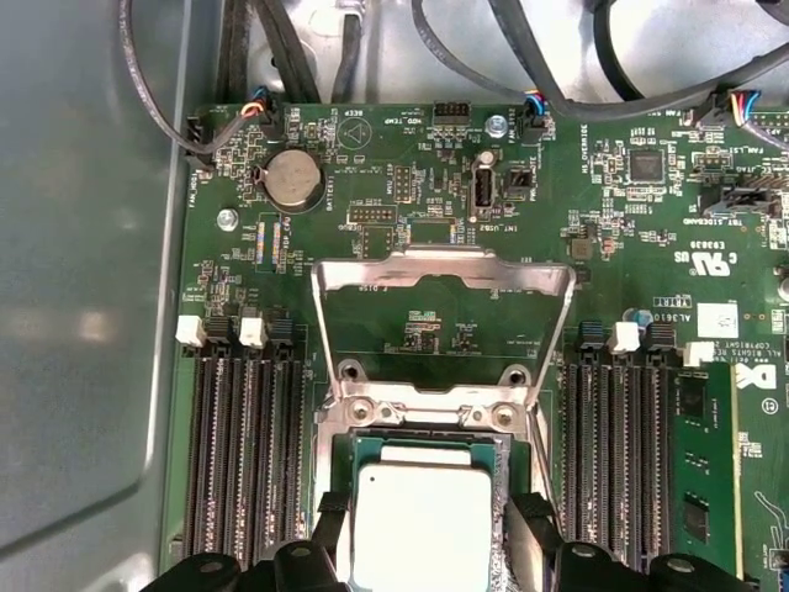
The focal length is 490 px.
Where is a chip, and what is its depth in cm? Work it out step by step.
Pixel: (645, 160)
Edge pixels: (629, 165), (662, 165)
Apparent size = 662 - 629 = 33 px
Physical size: about 1.1 cm
Depth = focal length * physical size / apparent size = 490 * 1.1 / 33 = 16.3 cm
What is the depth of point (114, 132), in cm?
13.9
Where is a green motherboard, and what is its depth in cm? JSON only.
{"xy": [661, 206], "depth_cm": 16.7}
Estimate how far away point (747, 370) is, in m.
0.160
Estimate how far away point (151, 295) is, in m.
0.161
